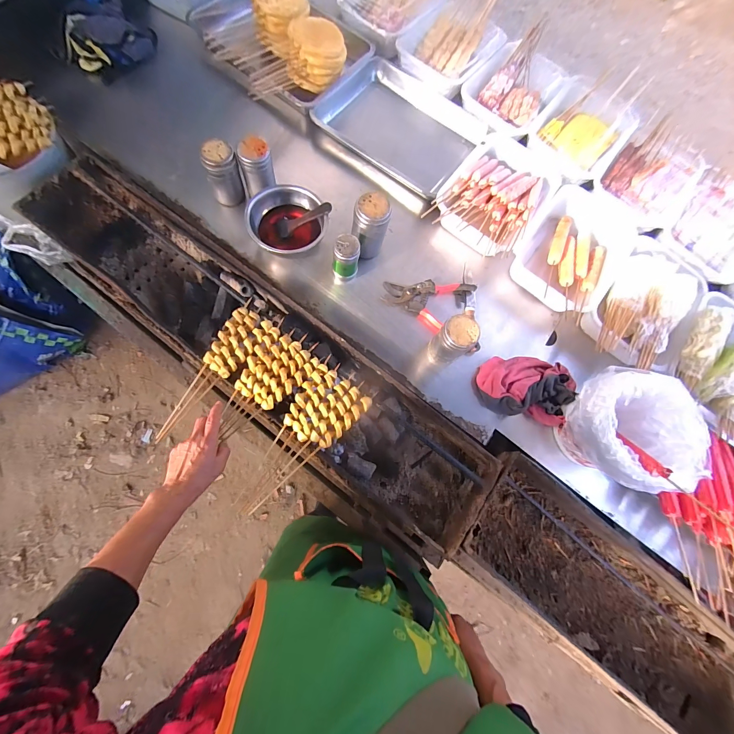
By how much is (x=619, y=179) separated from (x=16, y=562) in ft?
6.645

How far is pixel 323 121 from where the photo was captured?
2.478 ft

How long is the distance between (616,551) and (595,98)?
1.026 metres

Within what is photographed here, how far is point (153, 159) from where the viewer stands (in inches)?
27.69

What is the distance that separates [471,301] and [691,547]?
58.6 cm

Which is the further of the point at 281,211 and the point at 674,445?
the point at 281,211

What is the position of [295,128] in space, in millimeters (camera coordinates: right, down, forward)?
(-176, -587, 805)

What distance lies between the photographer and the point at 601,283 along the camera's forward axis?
2.260 feet

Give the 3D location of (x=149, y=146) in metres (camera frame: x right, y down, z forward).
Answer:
(-0.475, -0.482, 0.714)

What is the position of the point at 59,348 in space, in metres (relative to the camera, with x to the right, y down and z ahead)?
(-0.972, -0.057, 1.033)

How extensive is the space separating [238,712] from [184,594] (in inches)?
46.49

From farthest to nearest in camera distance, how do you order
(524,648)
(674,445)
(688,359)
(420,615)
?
(524,648) > (688,359) > (674,445) > (420,615)

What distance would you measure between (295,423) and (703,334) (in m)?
0.796

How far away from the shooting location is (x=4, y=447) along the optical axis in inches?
44.58

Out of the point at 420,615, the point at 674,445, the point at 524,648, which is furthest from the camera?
the point at 524,648

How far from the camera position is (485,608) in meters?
1.207

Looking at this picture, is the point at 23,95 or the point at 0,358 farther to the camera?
the point at 0,358

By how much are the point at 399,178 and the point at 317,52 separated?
0.996 ft

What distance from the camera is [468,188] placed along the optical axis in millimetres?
696

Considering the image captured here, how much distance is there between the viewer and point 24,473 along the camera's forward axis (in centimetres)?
110.4

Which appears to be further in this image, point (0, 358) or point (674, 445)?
point (0, 358)

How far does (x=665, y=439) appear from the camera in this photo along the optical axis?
546 millimetres

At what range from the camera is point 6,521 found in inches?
41.50
